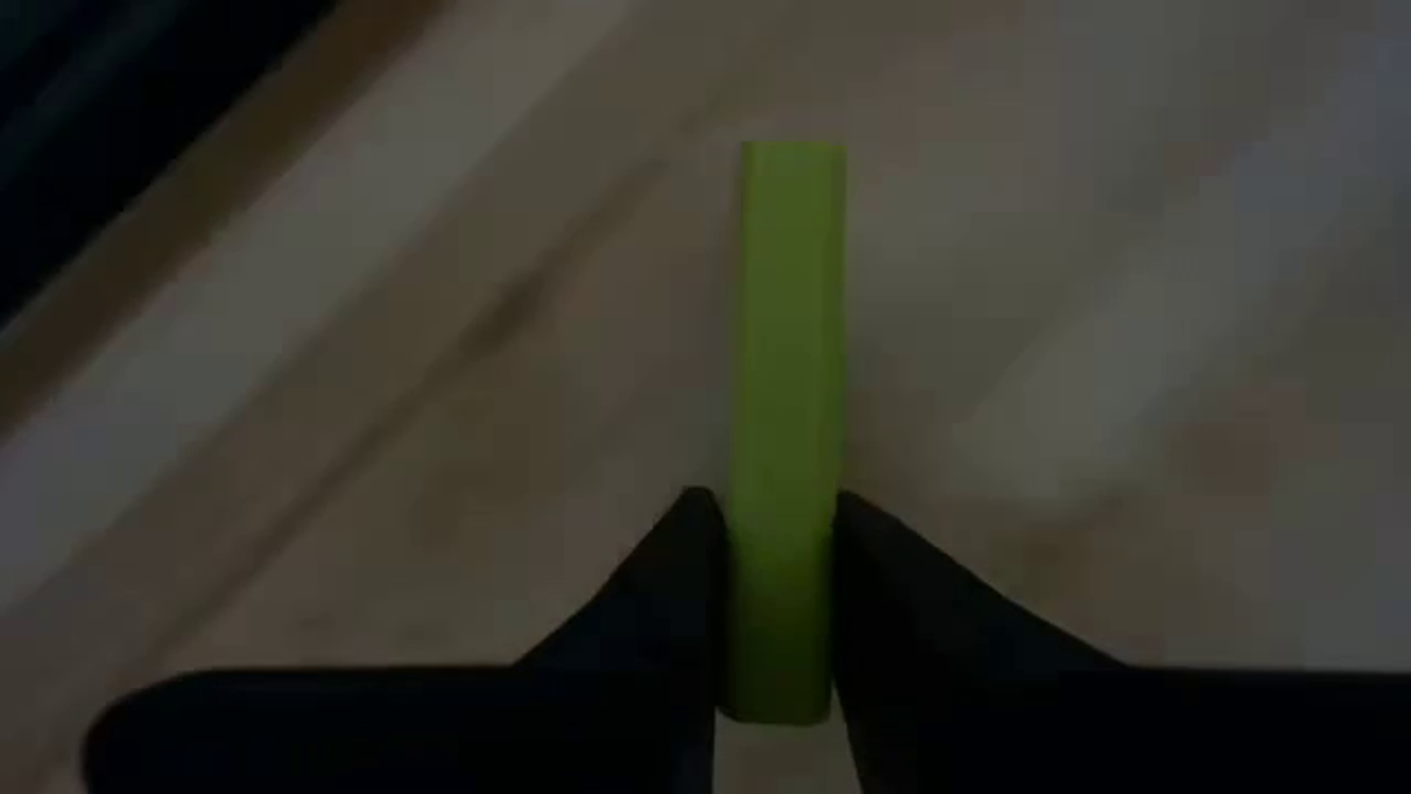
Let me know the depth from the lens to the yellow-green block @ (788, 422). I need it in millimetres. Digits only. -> 89
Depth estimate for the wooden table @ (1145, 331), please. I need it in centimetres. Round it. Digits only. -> 12
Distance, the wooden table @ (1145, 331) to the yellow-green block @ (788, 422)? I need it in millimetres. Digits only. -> 69
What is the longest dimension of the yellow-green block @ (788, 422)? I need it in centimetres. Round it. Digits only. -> 7
